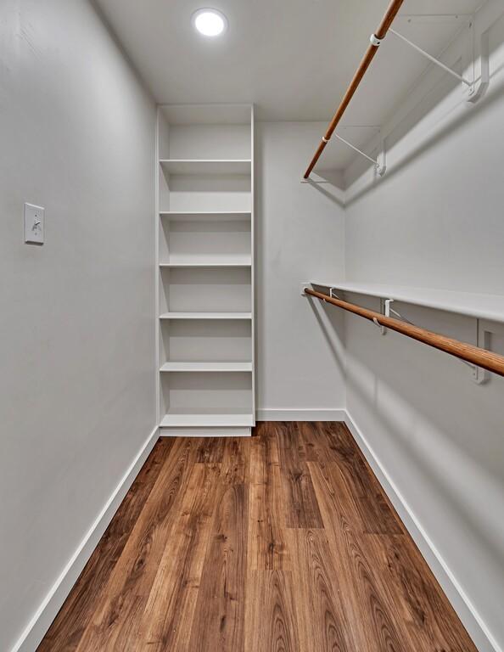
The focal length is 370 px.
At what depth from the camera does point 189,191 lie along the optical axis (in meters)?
2.66

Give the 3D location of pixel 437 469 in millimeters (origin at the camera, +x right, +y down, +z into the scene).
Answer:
(666, 513, 1320)

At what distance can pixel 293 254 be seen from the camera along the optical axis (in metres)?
2.71

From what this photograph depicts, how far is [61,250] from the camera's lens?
124 centimetres

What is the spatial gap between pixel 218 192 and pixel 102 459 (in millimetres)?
1931

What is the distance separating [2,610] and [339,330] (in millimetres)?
2325

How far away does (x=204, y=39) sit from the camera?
173 cm

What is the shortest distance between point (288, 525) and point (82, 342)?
45.2 inches

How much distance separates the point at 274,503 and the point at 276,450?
1.82 feet

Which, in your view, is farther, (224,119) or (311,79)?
(224,119)

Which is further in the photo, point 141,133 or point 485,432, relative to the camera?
point 141,133

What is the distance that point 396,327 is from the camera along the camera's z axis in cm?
112

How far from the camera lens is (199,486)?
1.91 meters

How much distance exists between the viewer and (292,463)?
7.02ft

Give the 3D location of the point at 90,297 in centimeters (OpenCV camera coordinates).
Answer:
(-64, -11, 145)

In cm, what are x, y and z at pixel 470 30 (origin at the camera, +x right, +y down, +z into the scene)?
(70, -94, 117)

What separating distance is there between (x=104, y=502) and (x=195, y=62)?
2188 mm

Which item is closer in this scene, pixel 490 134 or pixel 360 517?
pixel 490 134

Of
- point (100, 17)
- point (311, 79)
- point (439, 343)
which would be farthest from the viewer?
point (311, 79)

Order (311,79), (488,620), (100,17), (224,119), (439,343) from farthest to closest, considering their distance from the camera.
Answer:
(224,119) > (311,79) > (100,17) > (488,620) > (439,343)

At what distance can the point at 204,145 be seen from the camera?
2629mm

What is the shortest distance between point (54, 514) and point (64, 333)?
59cm

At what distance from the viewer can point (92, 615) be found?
1.18 metres
